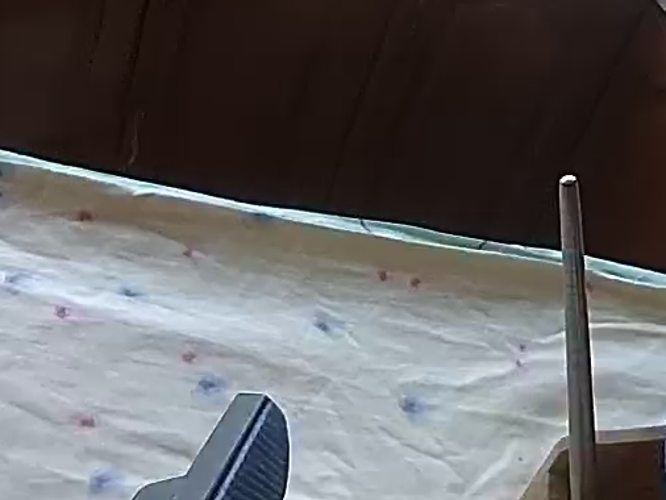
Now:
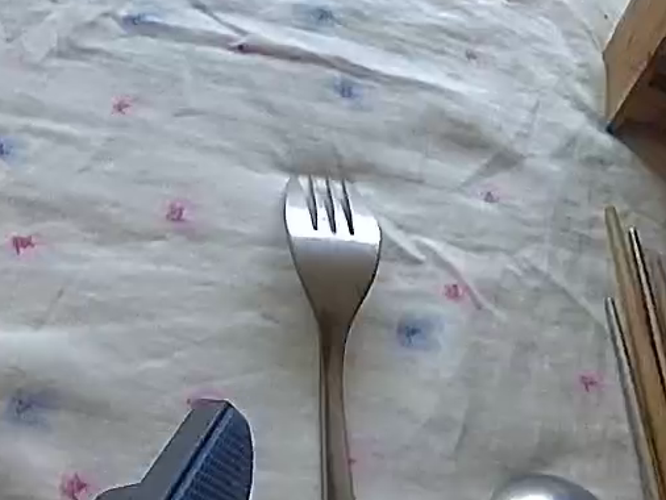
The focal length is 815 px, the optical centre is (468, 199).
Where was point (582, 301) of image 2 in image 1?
out of view
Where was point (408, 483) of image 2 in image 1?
out of view
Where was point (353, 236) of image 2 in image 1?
out of view
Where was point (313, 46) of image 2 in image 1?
out of view
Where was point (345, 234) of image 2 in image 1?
out of view
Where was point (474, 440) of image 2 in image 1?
out of view
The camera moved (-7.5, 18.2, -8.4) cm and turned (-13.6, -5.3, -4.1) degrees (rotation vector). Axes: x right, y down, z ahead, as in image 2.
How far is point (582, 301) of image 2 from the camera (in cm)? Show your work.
Match in image 1: out of view, so can't triangulate
Depth: about 26.7 cm
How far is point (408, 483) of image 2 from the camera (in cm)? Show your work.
Match in image 1: out of view, so can't triangulate
Depth: about 20.4 cm
